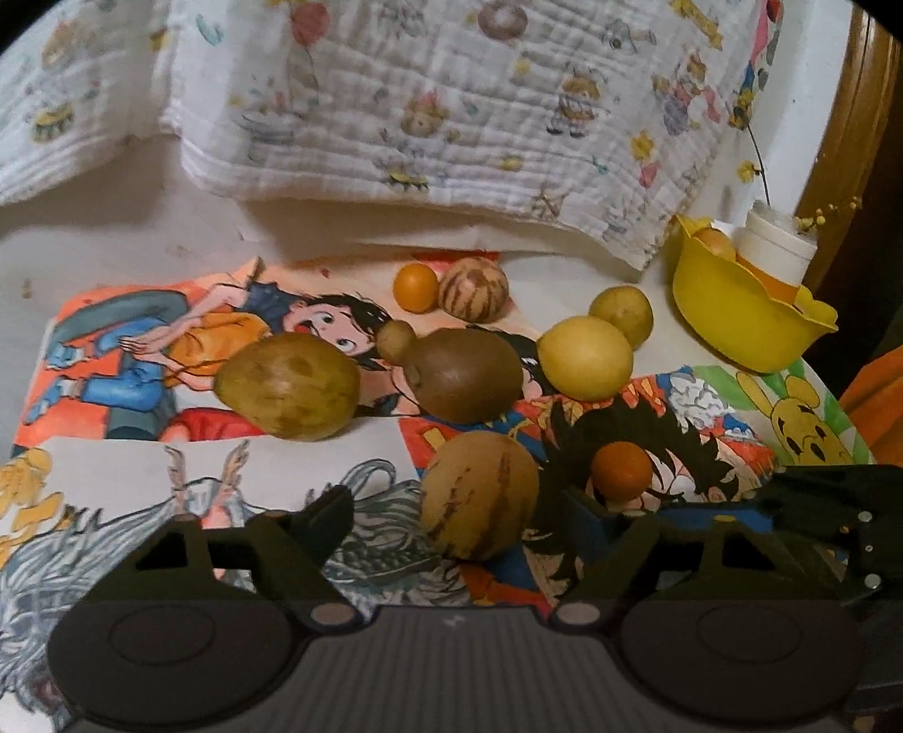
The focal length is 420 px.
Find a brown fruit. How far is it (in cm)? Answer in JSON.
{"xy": [463, 375], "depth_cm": 21.0}
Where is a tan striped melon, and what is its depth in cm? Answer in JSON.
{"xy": [480, 494], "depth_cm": 15.1}
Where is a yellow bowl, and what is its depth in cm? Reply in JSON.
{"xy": [745, 316], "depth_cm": 31.5}
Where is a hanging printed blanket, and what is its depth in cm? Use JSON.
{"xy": [452, 96], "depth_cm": 22.2}
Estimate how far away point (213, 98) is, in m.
0.14
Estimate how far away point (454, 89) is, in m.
0.22
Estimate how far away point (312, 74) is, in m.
0.16
